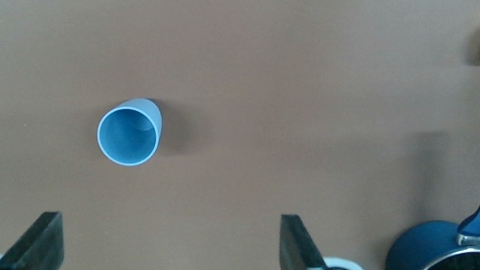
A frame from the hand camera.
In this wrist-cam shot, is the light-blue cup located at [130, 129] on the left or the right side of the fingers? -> left
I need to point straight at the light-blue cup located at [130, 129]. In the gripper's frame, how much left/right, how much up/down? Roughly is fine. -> left by 9cm, then down by 5cm
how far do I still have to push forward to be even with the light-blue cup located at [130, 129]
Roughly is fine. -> 39cm
